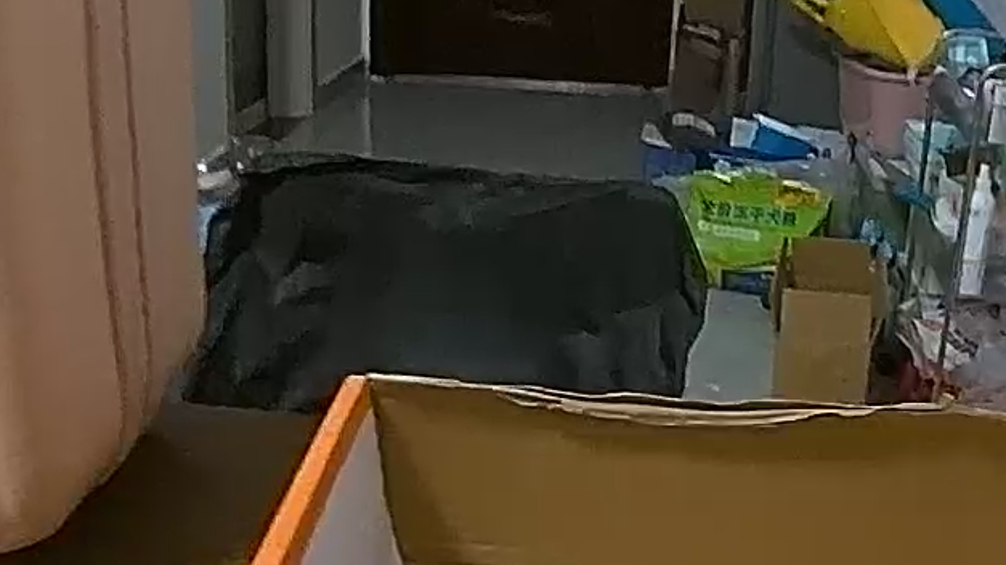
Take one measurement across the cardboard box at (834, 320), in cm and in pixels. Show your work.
Physical size ~ 18.3 cm
Edges: (772, 318), (878, 322)
Apparent size = sqrt((878 - 772)**2 + (322 - 318)**2) = 106 px
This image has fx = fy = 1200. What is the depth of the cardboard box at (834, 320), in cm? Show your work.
Distance from the camera = focal length * physical size / apparent size = 1200 * 18.3 / 106 = 207.2 cm
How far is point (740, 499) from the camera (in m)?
0.35
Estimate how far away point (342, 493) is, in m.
0.31
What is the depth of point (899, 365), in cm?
216.1
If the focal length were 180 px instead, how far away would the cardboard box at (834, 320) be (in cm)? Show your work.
Distance from the camera = focal length * physical size / apparent size = 180 * 18.3 / 106 = 31.1 cm
